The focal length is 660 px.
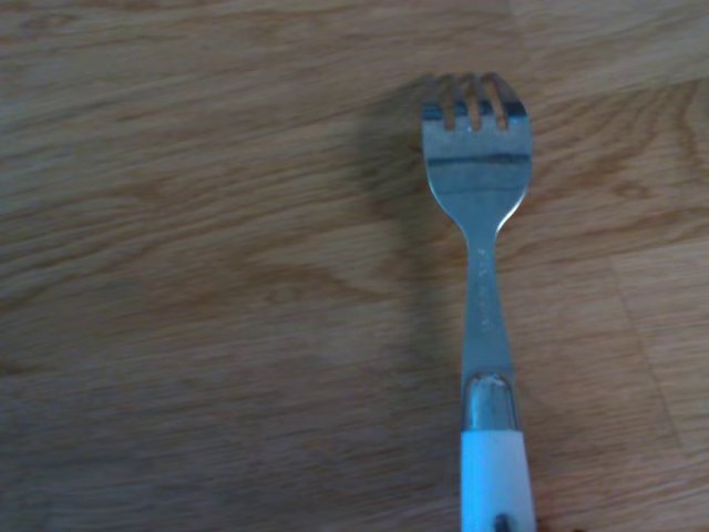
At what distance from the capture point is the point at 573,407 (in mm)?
162

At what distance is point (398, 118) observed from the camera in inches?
7.85

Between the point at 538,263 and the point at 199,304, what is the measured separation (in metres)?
0.091

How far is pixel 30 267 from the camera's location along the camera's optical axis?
182 millimetres

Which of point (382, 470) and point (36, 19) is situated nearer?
point (382, 470)

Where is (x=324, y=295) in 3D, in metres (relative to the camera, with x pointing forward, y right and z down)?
(0.176, -0.011, 0.007)

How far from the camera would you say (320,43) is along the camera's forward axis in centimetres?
21.2

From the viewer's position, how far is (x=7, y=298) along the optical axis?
0.583ft

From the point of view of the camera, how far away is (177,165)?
194 mm

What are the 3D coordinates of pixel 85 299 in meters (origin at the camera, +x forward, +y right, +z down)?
(0.177, -0.074, 0.008)

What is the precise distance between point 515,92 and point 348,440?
11.5 cm

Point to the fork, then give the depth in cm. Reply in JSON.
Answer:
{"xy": [482, 277], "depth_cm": 15.9}

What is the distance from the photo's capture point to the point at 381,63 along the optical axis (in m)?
0.208

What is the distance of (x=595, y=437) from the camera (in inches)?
6.23

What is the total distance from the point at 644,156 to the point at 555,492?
0.099 meters

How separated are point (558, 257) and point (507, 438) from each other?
0.058m
